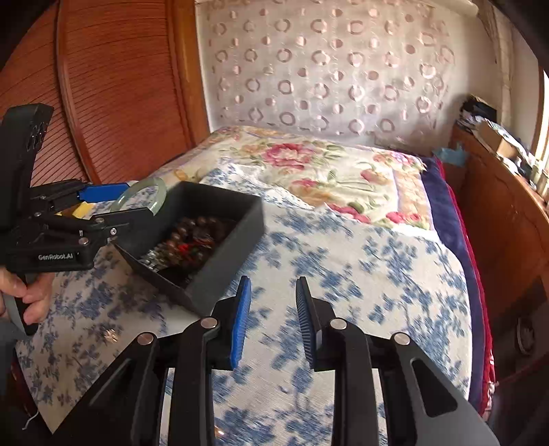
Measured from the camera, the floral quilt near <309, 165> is 0.982 metres away.
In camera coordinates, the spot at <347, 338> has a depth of 0.067 metres.
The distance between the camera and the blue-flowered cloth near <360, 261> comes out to 0.224 metres.
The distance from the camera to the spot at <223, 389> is 0.137 metres.
